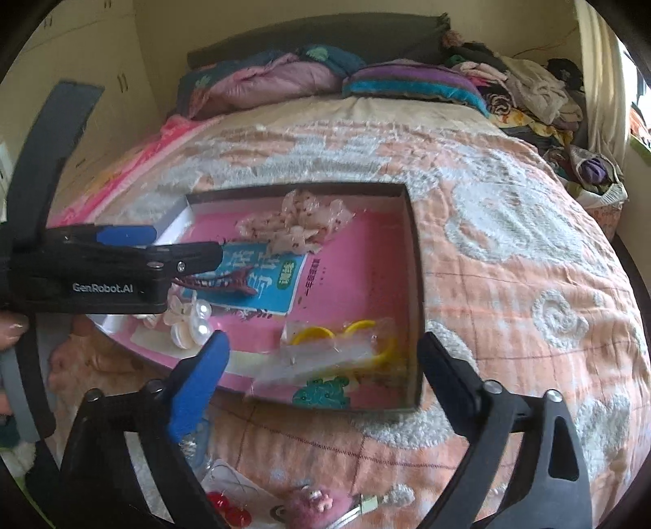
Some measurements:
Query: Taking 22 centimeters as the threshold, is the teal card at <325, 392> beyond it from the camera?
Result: No
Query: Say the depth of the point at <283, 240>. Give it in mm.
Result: 225
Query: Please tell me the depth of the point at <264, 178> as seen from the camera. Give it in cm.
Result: 37.9
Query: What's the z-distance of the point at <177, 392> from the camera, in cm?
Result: 6.6
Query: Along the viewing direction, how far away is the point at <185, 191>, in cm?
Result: 39.5
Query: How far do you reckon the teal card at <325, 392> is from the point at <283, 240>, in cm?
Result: 13.6
